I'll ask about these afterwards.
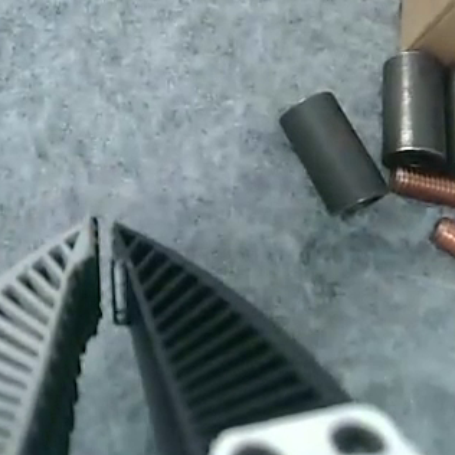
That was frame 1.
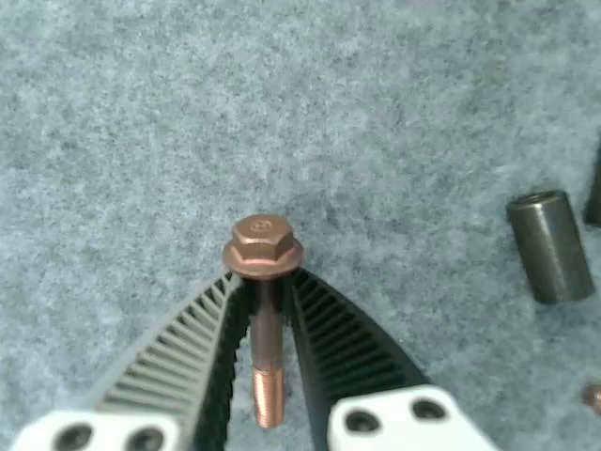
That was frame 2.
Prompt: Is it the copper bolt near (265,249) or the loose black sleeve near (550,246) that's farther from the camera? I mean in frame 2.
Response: the loose black sleeve

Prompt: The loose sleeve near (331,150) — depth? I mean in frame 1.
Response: 17.1 cm

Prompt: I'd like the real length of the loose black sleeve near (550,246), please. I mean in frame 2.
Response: 3.6 cm

